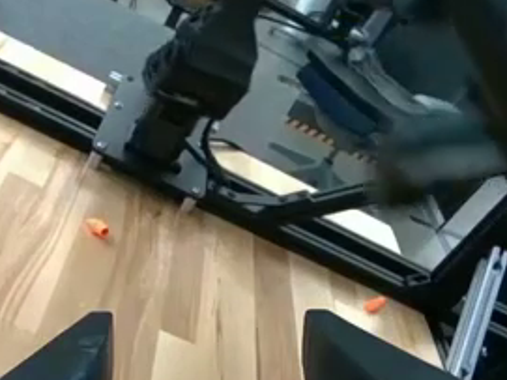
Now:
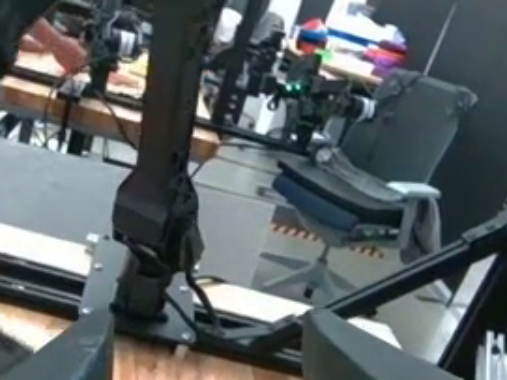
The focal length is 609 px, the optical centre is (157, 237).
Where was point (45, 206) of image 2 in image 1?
[64, 45]
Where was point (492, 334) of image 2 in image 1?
[499, 250]
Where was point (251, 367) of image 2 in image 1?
[253, 235]
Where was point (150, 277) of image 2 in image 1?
[172, 124]
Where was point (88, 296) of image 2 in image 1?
[104, 131]
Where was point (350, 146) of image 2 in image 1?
[385, 50]
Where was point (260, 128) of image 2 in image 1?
[302, 7]
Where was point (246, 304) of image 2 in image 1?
[257, 174]
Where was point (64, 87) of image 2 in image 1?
out of view
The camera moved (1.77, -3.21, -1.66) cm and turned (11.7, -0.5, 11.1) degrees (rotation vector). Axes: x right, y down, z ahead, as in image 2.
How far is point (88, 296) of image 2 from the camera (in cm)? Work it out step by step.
Same point in image 1: (104, 131)
Lens distortion: small
With the camera's turn undone = (104, 131) rotated by (-11.7, 0.5, -11.1) degrees = (103, 267)
Shift in y = 267 - 296 = -29 px
Pixels from centre = 267 - 237 = 30 px
Depth = (focal length * move down - pixels from centre * move ahead) / shift = (609 * (-3.21) - 30 * (-1.66)) / (-29) = (-1954.89 - (-49.8)) / (-29) = -1905.09 / (-29) = 65.7 cm
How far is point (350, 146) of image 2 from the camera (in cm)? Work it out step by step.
Same point in image 1: (385, 50)
Lens distortion: small
With the camera's turn undone = (385, 50) rotated by (-11.7, 0.5, -11.1) degrees = (353, 140)
Shift in y = 140 - 146 = -6 px, too small to triangulate
Depth: about 293.0 cm
